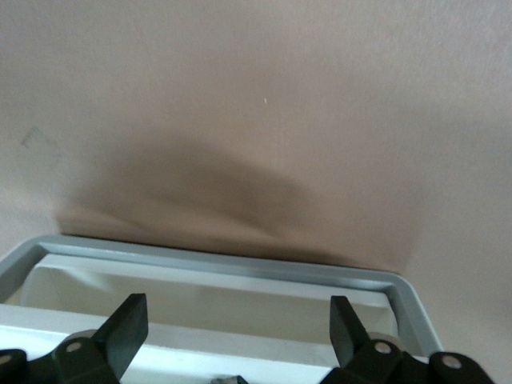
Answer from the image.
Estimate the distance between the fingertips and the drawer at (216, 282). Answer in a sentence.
The gap from the gripper tips to the drawer at (216, 282) is around 0.053 metres.
